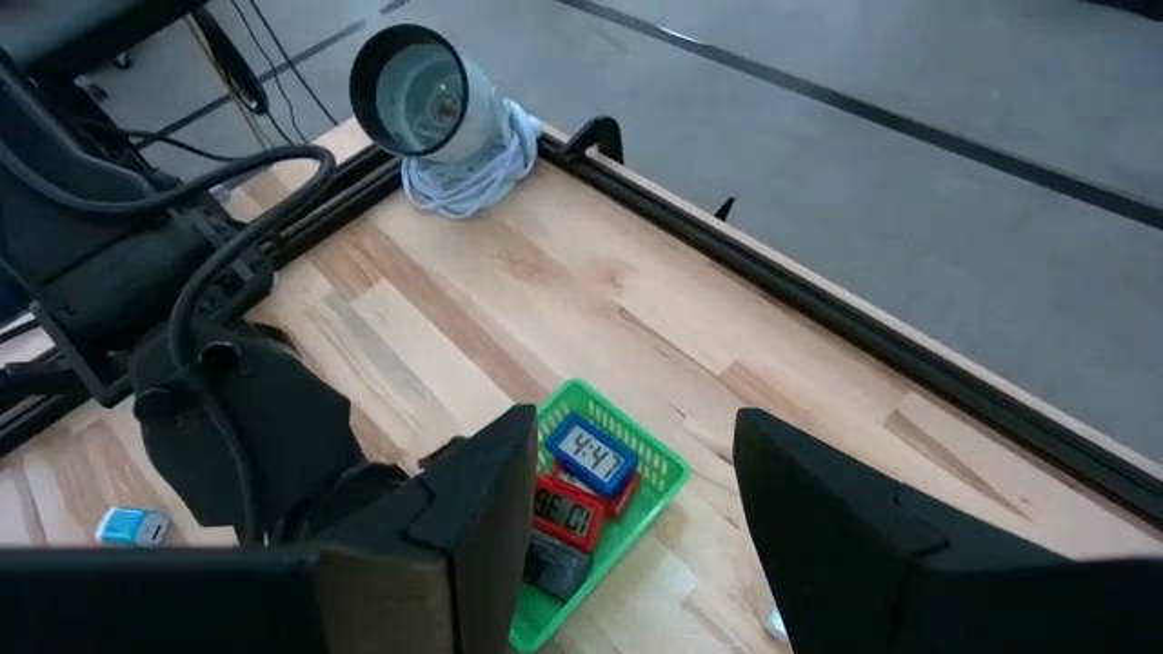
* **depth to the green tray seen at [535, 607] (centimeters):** 40
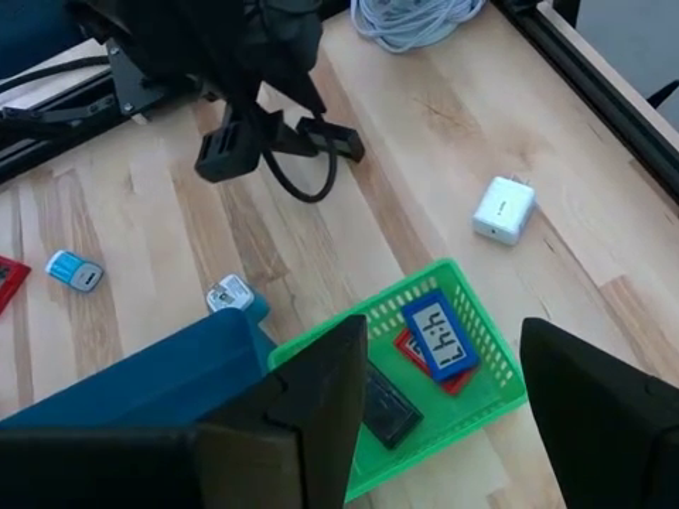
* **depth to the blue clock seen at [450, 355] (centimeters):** 33
